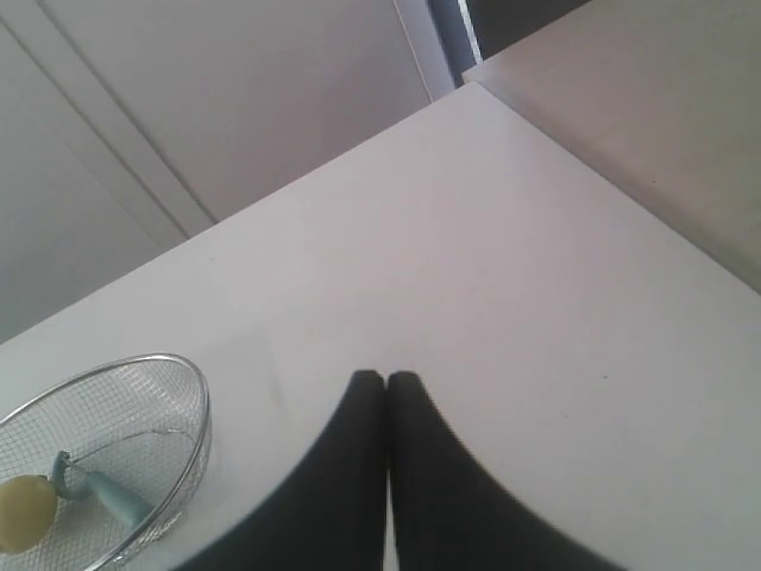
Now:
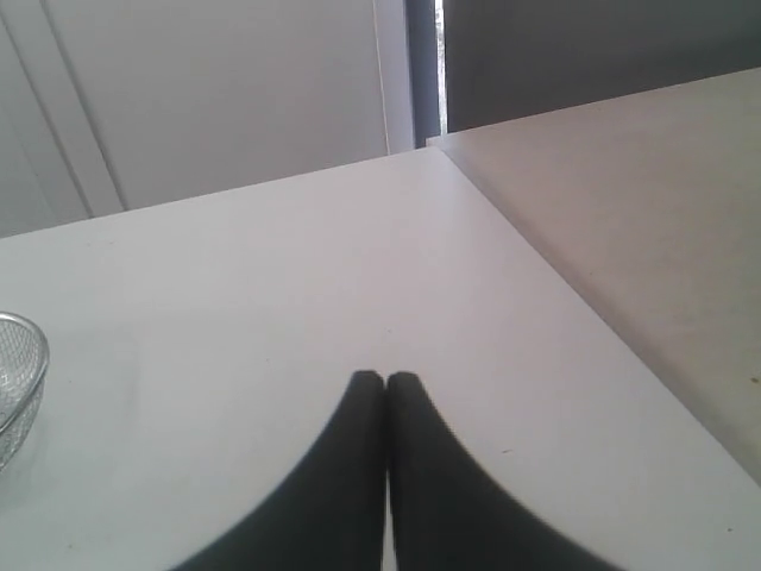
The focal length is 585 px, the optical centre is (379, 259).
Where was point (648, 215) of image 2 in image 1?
[702, 97]
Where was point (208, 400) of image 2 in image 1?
[341, 385]
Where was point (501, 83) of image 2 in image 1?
out of view
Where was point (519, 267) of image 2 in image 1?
[582, 190]
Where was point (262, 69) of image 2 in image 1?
[288, 52]
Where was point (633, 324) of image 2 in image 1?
[705, 219]
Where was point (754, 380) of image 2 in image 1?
out of view
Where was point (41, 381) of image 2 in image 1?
[208, 406]
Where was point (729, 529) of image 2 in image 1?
out of view
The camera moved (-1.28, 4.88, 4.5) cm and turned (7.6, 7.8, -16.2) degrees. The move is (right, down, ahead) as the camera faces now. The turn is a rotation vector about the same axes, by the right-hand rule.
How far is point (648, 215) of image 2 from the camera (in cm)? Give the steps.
In image 1: (702, 97)
Lens distortion: small
With the camera's turn undone = (702, 97) rotated by (-7.6, -7.8, 16.2) degrees = (620, 262)
Shift in y = 262 - 215 = 47 px
Pixels from centre = 262 - 259 = 3 px
Depth = (focal length * move down - pixels from centre * move ahead) / shift = (585 * 4.88 - 3 * 4.5) / 47 = (2854.8 - 13.5) / 47 = 2841.3 / 47 = 60.5 cm
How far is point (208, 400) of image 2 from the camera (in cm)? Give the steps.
In image 1: (341, 385)
Lens distortion: small
With the camera's turn undone = (341, 385) rotated by (-7.6, -7.8, 16.2) degrees = (210, 444)
Shift in y = 444 - 400 = 44 px
Pixels from centre = 444 - 259 = 185 px
Depth = (focal length * move down - pixels from centre * move ahead) / shift = (585 * 4.88 - 185 * 4.5) / 44 = (2854.8 - 832.5) / 44 = 2022.3 / 44 = 46.0 cm
